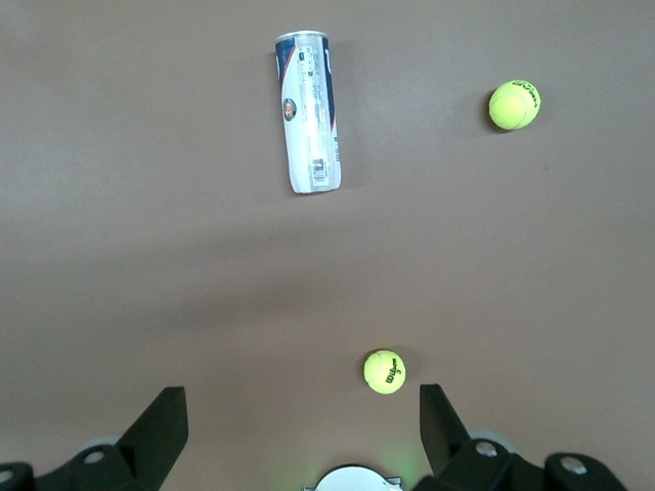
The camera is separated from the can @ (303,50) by 51.7 centimeters.
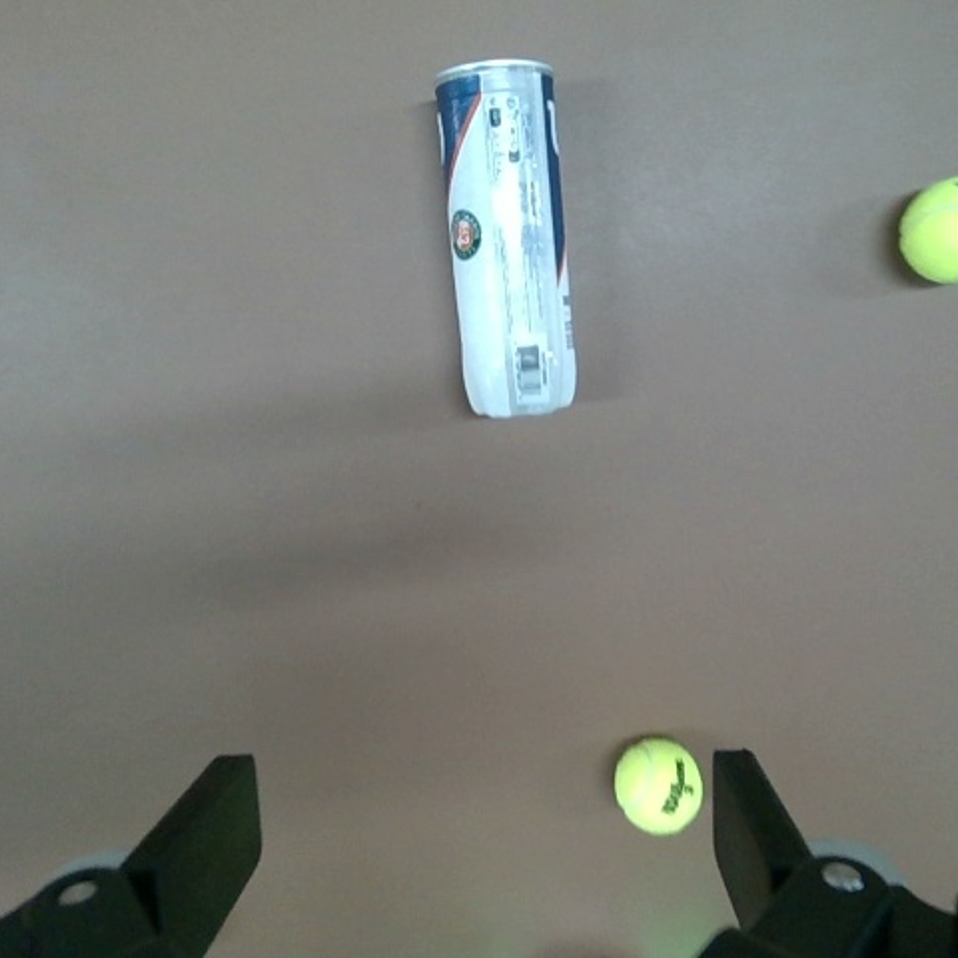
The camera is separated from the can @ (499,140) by 45.3 centimeters.
